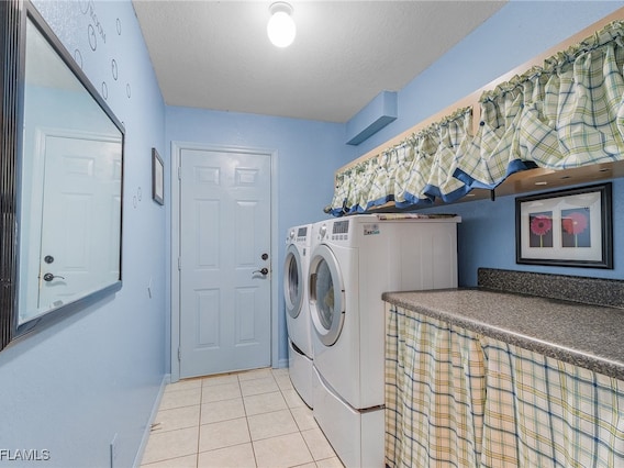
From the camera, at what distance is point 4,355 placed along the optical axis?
65cm

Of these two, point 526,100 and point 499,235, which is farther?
point 499,235

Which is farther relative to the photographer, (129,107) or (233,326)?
(233,326)

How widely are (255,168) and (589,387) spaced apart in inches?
110

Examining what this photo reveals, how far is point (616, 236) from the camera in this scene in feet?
3.95

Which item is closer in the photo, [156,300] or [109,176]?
[109,176]

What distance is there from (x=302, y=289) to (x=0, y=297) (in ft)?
5.96

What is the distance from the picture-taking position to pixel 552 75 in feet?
3.41

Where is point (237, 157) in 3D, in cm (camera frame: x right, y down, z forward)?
(-68, -71, 306)

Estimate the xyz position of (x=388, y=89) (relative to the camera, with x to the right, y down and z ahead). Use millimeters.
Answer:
(610, -1146, 2575)

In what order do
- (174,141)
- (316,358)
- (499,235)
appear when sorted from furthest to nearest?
1. (174,141)
2. (316,358)
3. (499,235)

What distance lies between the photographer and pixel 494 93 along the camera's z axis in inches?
49.2

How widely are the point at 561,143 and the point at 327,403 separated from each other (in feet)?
5.48

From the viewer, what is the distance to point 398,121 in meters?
2.62

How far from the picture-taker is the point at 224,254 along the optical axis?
9.90ft

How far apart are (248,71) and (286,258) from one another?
4.68 feet

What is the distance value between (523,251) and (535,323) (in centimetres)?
71

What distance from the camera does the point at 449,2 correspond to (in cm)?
162

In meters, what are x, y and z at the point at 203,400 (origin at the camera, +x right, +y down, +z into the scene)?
(-0.81, 1.25, 2.49)

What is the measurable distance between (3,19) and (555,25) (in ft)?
6.13

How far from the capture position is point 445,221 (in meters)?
1.78

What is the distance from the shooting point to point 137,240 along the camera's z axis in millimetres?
1801

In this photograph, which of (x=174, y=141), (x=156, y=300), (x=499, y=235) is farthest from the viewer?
(x=174, y=141)
